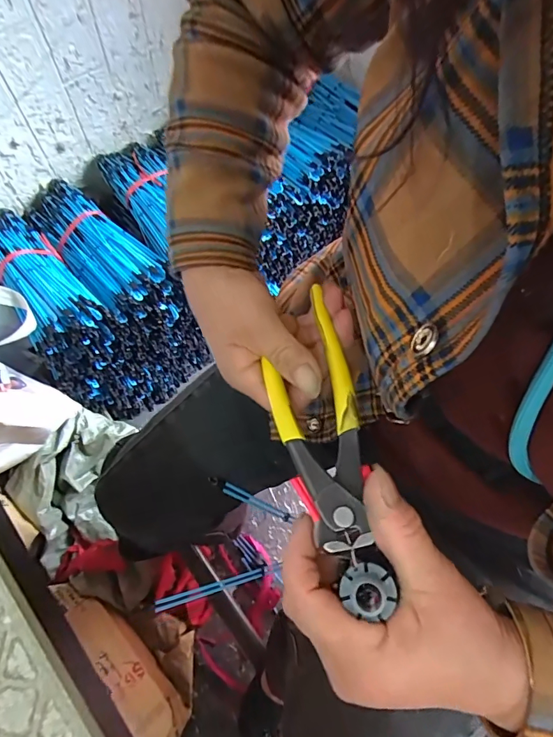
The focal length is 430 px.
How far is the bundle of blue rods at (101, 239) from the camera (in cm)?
72.1
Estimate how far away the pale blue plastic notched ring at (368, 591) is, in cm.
18.9
